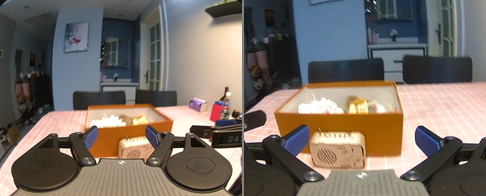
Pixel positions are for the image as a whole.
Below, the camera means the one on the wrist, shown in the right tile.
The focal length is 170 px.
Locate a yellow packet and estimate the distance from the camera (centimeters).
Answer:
(357,107), 40.8 centimeters

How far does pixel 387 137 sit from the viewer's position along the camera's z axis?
1.149 feet

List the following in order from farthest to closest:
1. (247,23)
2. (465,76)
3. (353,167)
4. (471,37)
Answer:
(247,23) → (471,37) → (465,76) → (353,167)

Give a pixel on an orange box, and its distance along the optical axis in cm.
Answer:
(342, 126), 34.5 cm

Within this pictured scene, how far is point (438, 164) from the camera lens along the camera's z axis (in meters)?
0.064

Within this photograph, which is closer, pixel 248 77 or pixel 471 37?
pixel 471 37

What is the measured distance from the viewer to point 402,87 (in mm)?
787

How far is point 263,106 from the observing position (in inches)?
26.25

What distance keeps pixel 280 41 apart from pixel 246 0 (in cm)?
111.9

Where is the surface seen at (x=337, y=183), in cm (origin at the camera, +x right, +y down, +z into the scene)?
(-1.0, 3.0, 5.4)

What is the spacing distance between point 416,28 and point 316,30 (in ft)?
4.922

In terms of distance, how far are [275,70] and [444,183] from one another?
334.5cm

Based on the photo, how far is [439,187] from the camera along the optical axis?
50 millimetres

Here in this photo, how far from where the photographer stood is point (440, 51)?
188.1 cm

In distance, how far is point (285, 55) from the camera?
3.153m

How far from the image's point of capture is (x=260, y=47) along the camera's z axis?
2.606 m

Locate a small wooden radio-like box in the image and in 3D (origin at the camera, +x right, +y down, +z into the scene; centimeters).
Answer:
[338, 148], at (-5.2, 10.0, 32.1)

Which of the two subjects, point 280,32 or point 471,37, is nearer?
point 471,37

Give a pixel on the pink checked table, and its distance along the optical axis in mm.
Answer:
(444, 106), 584 mm

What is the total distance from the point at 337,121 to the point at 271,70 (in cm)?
306.1

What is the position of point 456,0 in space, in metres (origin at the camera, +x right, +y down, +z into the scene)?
(0.745, -0.780, 1.066)
